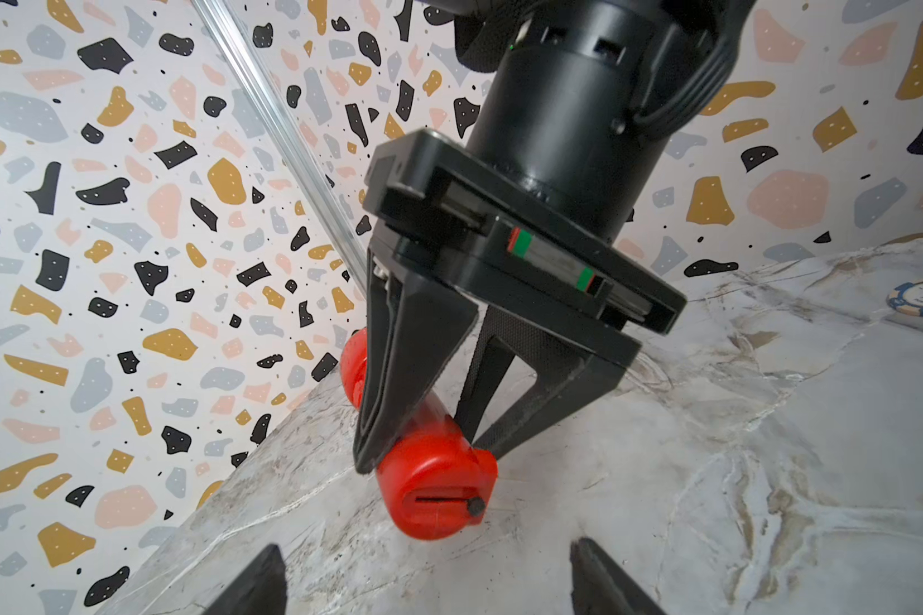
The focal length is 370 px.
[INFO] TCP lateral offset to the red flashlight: 0.003 m to the right
